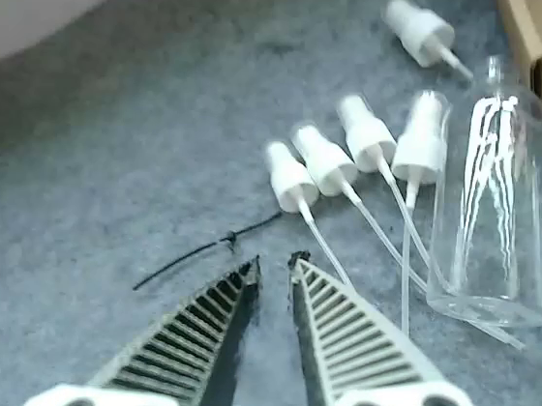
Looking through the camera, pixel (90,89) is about 16.0in away.
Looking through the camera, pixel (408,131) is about 8.5in away.
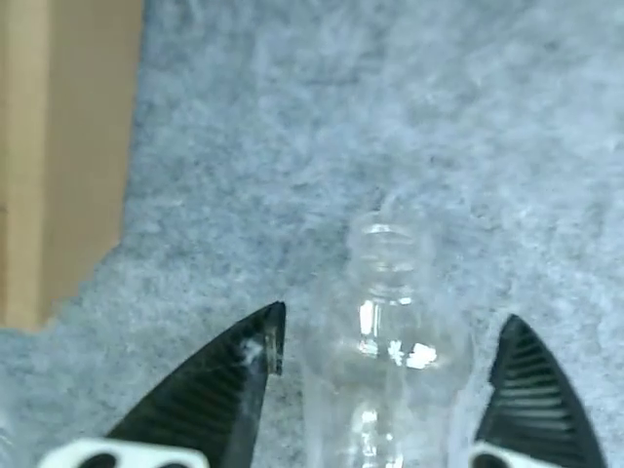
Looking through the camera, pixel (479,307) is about 5.0in away.
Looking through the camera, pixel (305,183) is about 4.4in away.
